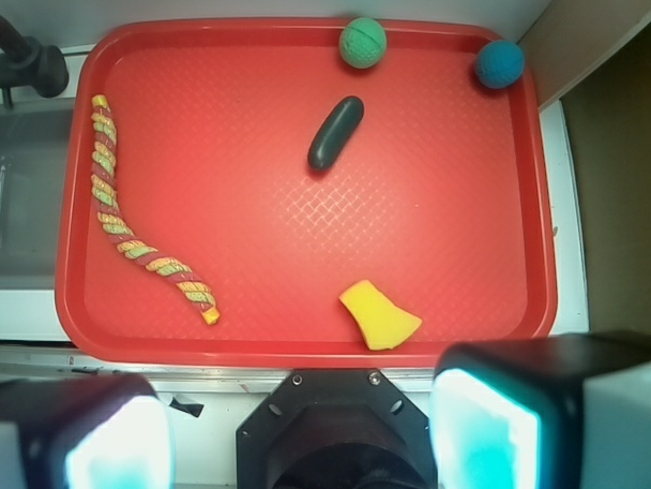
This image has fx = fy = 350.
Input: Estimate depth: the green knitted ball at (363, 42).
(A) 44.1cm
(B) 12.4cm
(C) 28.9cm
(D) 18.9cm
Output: C
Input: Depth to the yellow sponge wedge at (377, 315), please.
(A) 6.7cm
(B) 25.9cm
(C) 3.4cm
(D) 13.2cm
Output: B
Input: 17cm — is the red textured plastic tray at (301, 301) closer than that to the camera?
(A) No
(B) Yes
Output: A
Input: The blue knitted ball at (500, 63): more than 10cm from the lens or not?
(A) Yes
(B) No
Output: A
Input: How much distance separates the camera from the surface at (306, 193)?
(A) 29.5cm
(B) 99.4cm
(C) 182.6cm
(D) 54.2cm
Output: A
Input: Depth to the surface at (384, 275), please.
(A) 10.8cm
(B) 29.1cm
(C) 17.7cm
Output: B
